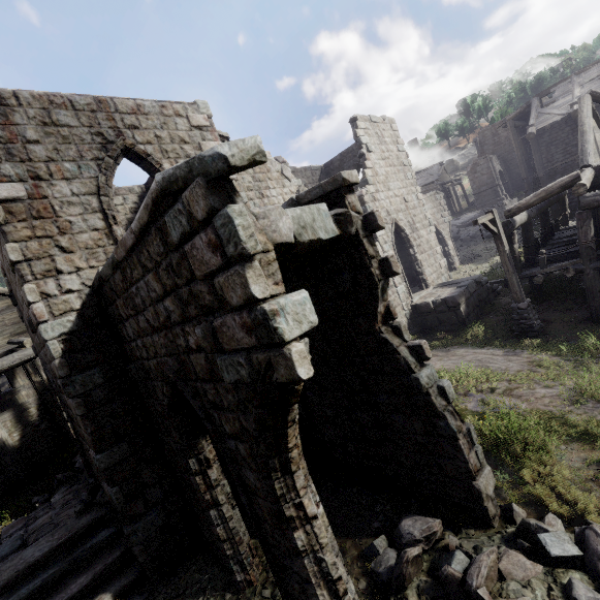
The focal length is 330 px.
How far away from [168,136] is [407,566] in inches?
427

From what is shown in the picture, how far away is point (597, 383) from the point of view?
798 cm

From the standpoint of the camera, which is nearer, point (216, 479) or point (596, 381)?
point (216, 479)

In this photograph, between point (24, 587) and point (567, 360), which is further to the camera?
point (567, 360)

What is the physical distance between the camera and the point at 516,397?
891cm

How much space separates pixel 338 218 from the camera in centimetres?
539

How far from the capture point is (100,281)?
6.48 m

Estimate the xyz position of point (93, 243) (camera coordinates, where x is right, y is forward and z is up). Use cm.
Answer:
(-470, 739, 131)

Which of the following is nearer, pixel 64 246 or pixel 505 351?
pixel 64 246

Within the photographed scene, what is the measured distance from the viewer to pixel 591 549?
4672 mm

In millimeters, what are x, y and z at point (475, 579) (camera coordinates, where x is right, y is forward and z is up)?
(2341, 4564, -3732)

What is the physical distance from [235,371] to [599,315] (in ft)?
44.9

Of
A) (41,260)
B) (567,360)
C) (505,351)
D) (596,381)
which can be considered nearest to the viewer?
(41,260)

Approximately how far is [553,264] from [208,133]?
14.1m

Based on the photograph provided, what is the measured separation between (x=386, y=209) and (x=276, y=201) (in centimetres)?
717

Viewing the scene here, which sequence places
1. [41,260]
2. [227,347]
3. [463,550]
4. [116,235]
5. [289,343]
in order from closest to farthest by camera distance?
[289,343] → [227,347] → [463,550] → [41,260] → [116,235]

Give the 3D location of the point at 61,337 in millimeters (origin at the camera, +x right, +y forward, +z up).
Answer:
(-4910, 6720, -748)

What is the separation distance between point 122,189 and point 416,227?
14.6m

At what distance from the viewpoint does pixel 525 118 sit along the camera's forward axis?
1214 inches

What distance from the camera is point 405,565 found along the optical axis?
5.23m

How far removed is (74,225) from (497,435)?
10.7m

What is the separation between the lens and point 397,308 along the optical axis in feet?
51.0

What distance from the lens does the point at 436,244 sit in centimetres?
1943
